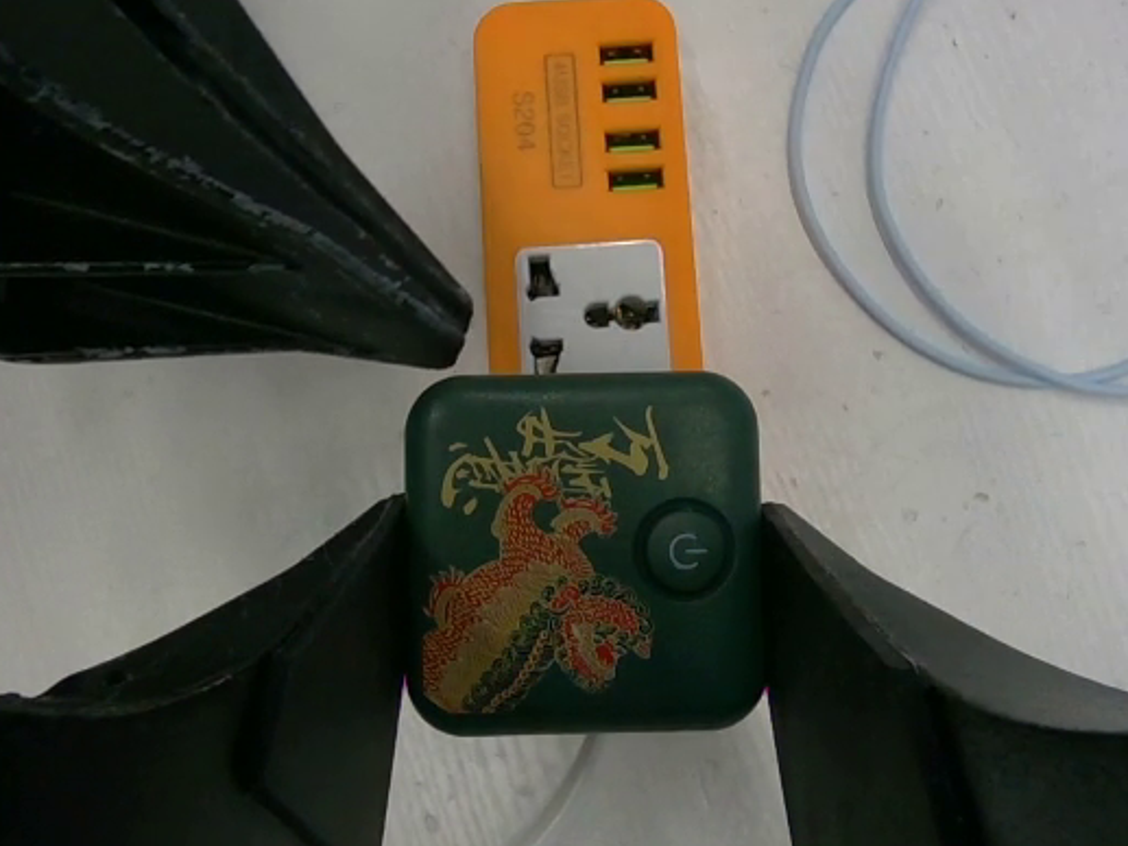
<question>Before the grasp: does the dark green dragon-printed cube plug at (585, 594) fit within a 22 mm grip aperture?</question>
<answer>no</answer>
